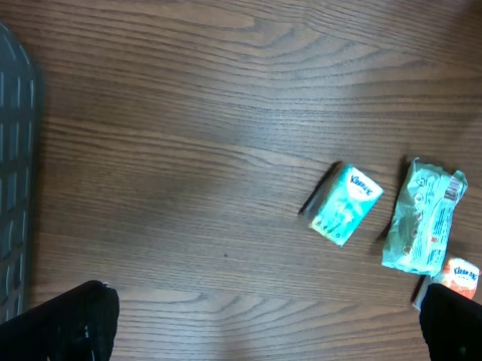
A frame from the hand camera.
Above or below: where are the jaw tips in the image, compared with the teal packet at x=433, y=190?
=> Below
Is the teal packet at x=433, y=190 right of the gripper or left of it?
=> Right
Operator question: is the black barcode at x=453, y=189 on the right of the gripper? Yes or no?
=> Yes
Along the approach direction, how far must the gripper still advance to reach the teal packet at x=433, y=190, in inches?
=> 9.2 in
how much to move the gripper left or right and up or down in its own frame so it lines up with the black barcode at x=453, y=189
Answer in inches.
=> 7.9 in right, then 3.5 in down
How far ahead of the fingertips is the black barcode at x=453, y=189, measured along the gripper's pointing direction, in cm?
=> 24.0 cm
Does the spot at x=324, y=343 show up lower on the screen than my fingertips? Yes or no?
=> Yes
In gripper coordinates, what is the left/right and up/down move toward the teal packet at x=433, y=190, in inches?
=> 6.9 in right, then 3.4 in down
